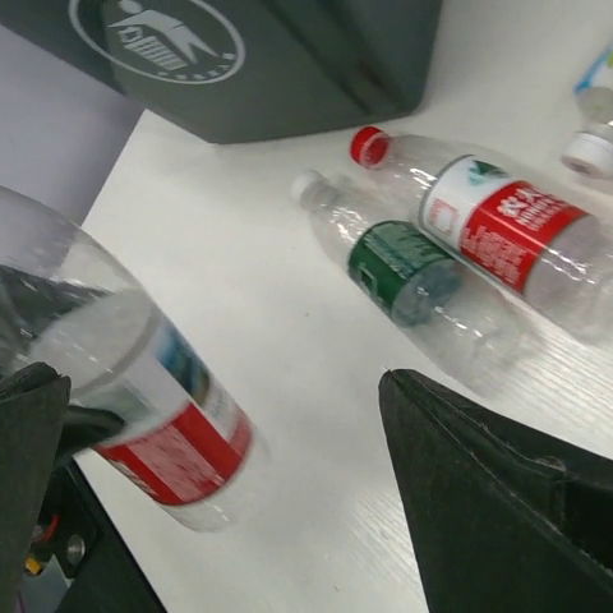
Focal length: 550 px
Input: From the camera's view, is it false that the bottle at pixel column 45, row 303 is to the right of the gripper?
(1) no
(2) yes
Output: 2
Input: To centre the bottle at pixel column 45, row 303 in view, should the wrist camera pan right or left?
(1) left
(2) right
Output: 1
